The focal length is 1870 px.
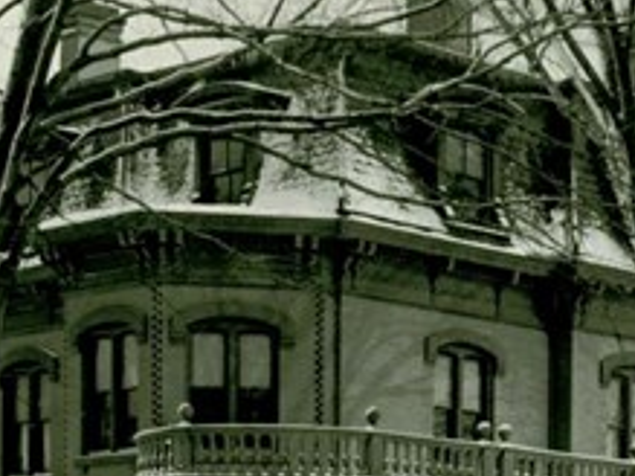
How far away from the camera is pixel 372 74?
25707mm

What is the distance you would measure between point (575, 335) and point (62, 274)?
7730 mm

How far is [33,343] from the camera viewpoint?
27497 mm

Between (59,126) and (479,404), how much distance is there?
48.1 ft

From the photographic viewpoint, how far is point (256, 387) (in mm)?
25108

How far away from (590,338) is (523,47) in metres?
16.6

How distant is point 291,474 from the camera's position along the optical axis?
2325cm

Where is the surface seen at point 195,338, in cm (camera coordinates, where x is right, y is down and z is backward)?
(-162, 134, -2515)

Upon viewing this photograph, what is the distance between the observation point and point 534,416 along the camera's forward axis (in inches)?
1097

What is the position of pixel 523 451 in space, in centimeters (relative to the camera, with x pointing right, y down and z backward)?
(279, 289, -2520)

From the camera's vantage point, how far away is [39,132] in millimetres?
12972

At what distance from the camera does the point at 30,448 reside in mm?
27871

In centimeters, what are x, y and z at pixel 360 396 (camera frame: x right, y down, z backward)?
(59, 215, -2543)

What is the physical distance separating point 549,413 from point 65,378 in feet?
23.7

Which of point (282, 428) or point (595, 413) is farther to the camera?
point (595, 413)

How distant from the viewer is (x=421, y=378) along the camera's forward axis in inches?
1031

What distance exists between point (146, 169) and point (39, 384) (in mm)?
3755

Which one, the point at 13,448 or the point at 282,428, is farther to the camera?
the point at 13,448

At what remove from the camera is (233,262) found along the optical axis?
976 inches

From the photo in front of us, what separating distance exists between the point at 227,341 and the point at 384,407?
237cm
